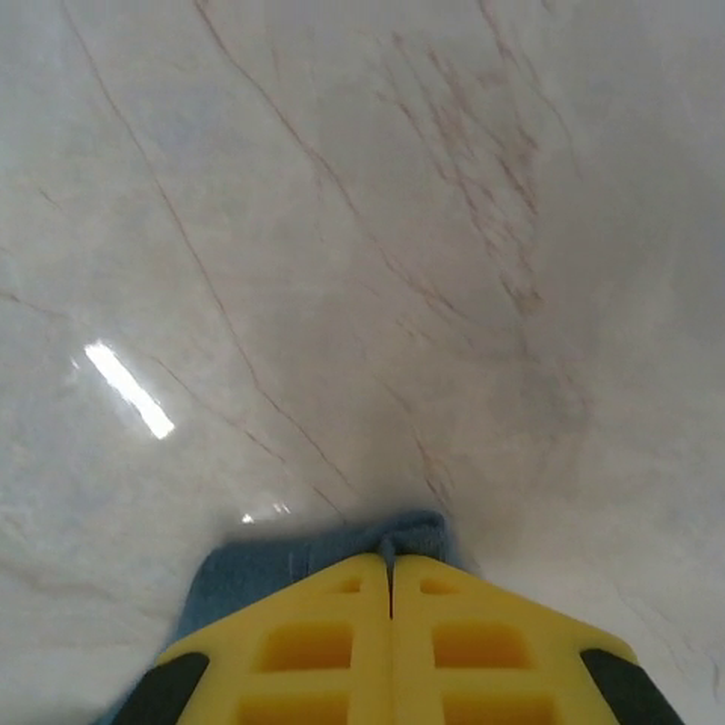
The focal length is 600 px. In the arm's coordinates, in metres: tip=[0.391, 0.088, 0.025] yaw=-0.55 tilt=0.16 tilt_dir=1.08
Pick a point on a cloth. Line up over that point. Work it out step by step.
Cloth: at (239, 573)
Going straight down, the gripper lands at: (392, 567)
Offset right in the image: about -0.025 m
Offset up in the image: about -0.001 m
Image right, in the arm's axes = (cos(yaw), sin(yaw)) = (cos(-0.55), sin(-0.55)) = (0.853, -0.523)
Image up, in the arm's axes = (-sin(yaw), cos(yaw)) = (0.523, 0.853)
Move = offset right * image right + offset up * image up = -0.025 * (0.853, -0.523) + (-0.001) * (0.523, 0.853) = (-0.022, 0.012) m
Goal = tip + move = (0.391, 0.088) + (-0.022, 0.012) = (0.369, 0.100) m
Length of the move = sqrt((-0.022)^2 + 0.012^2) = 0.025 m
Lined up to begin with (within 0.02 m)? 0.025 >= 0.02, so no
